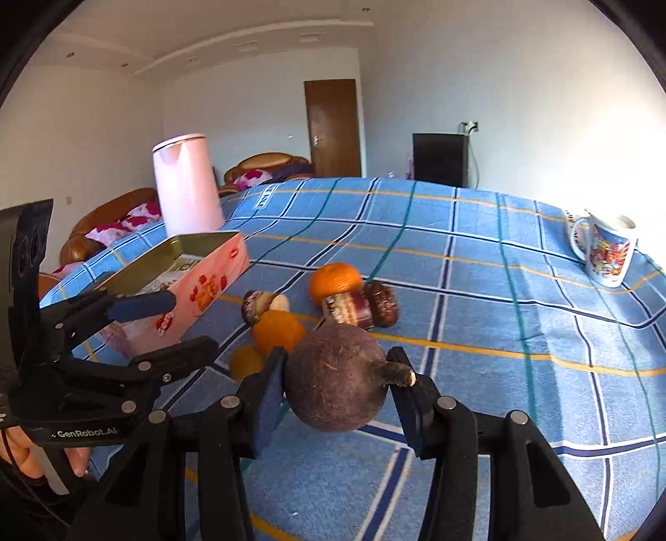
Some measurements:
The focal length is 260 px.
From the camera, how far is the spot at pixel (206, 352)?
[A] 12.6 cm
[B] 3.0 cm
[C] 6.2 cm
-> A
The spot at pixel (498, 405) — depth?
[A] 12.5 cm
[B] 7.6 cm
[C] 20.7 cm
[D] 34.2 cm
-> A
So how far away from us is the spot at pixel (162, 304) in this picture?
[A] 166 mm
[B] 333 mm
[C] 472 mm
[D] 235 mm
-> A
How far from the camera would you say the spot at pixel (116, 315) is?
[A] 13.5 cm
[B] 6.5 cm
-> A
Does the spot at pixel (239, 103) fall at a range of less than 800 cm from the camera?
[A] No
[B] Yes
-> B
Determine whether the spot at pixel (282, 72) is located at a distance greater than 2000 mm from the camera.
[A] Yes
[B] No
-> A
